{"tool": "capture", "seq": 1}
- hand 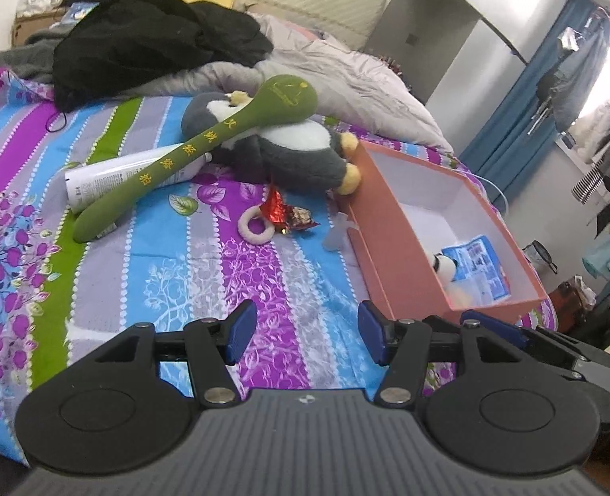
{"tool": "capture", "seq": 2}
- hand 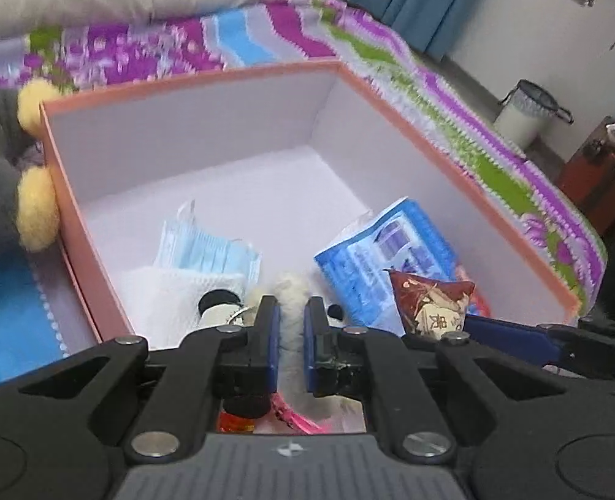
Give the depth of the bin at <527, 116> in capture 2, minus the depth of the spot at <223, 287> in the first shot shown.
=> 57.9in.
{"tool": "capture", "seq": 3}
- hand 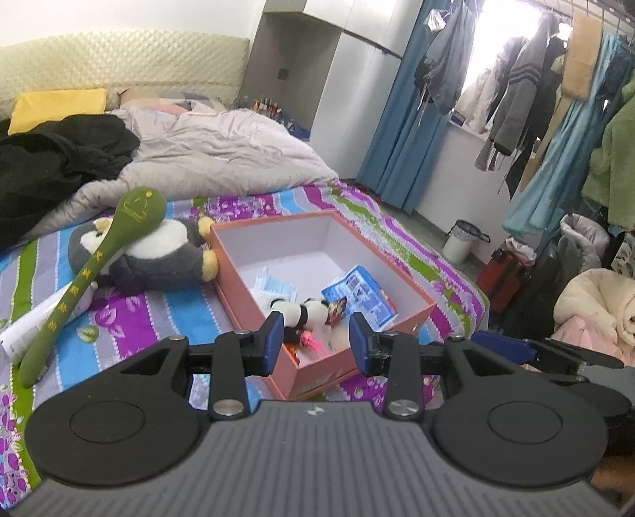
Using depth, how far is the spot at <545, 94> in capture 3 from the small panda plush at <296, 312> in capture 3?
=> 51.6in.
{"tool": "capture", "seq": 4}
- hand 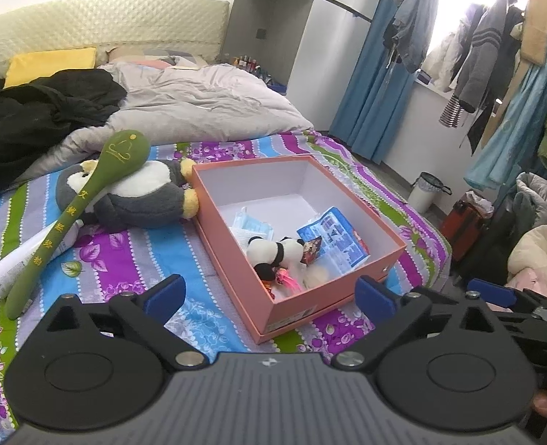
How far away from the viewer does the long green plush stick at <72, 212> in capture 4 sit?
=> 15.1in.
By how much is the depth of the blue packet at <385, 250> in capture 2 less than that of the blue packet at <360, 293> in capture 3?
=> 7.4in.
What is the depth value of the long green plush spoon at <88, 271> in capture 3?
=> 15.3in.
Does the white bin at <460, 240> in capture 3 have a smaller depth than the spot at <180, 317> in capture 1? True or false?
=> False.
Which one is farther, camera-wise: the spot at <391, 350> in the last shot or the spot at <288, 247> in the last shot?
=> The spot at <288, 247> in the last shot.
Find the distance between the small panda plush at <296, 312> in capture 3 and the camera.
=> 19.7in.
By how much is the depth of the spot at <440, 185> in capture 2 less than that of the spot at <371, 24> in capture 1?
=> 47.4in.
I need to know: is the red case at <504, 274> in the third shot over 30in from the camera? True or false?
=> True.
